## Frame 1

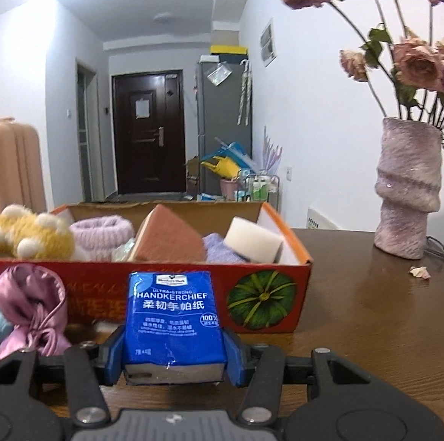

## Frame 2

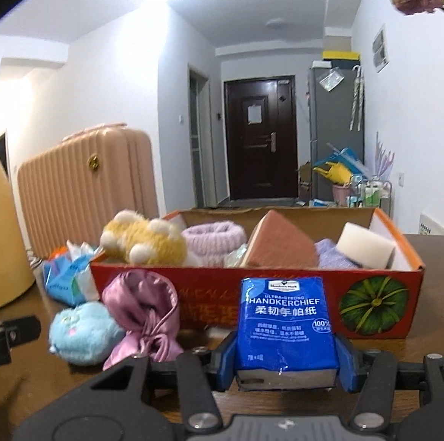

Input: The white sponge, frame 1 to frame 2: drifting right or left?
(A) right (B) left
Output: A
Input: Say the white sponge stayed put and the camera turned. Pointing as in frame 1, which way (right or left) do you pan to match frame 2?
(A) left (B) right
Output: A
